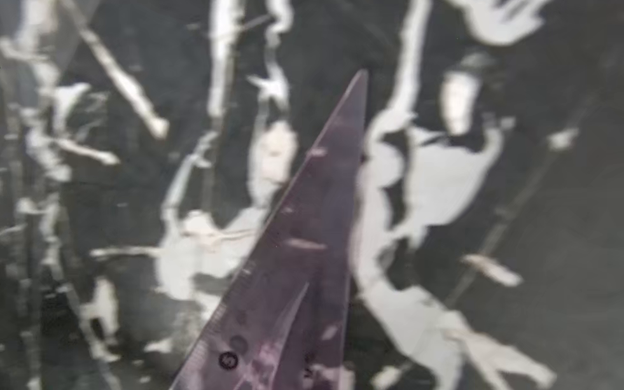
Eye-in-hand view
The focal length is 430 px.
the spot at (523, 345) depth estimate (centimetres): 8.6
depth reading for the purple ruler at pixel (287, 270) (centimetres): 8.7
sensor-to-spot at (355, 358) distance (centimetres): 8.9
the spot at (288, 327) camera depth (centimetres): 8.9
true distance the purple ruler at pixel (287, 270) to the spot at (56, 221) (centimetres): 5.1
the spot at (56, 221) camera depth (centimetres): 8.9
